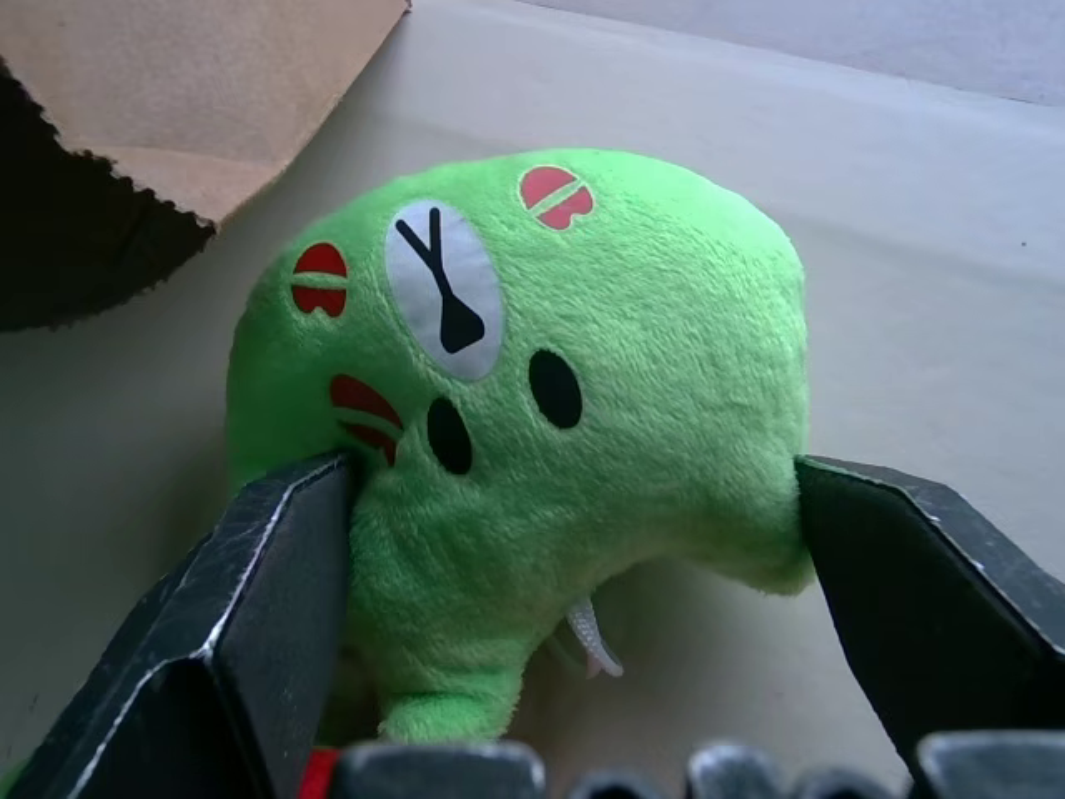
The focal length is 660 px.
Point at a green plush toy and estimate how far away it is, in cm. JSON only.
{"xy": [533, 418], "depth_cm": 8.6}
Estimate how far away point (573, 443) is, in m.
0.085
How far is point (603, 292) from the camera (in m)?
0.089
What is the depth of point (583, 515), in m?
0.086
